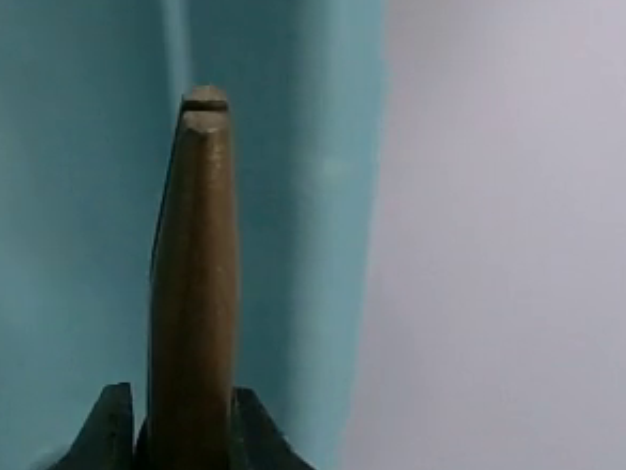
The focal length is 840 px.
Pixel 588,43 lies at roughly 35.9 centimeters from the camera.
The estimated depth of pixel 246,45 from the camera is 18.4 centimeters.
Measured from the camera, pixel 302,43 is 17.5 centimeters away.
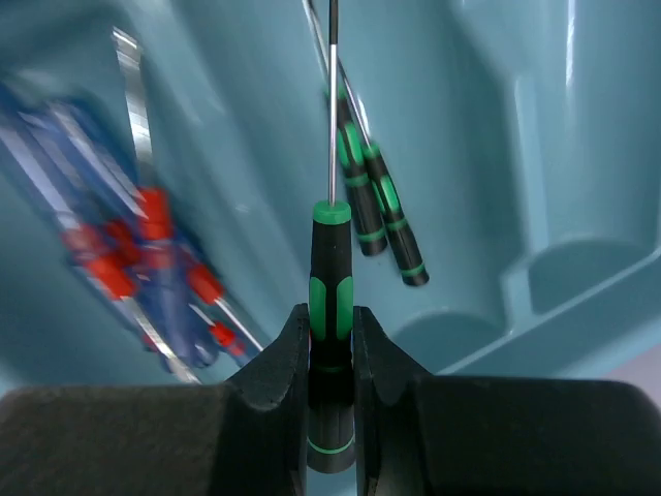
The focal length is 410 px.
Pixel 198,185 lies at roughly 19.2 centimeters from the camera.
The estimated depth of pixel 114,100 from the camera is 17.3 centimeters.
Measured from the camera, pixel 312,14 is 18.5 centimeters away.
